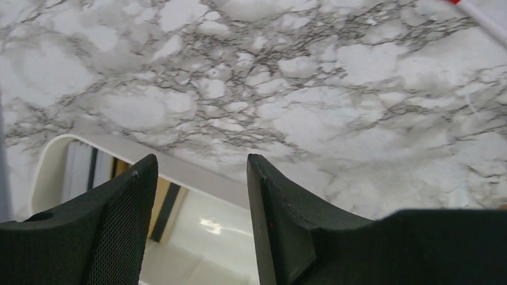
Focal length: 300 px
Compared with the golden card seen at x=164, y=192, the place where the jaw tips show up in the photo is higher.
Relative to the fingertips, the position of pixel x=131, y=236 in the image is lower.
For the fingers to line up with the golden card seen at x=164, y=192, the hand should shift 2.0 inches left.
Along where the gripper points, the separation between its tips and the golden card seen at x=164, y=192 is 2.8 inches.
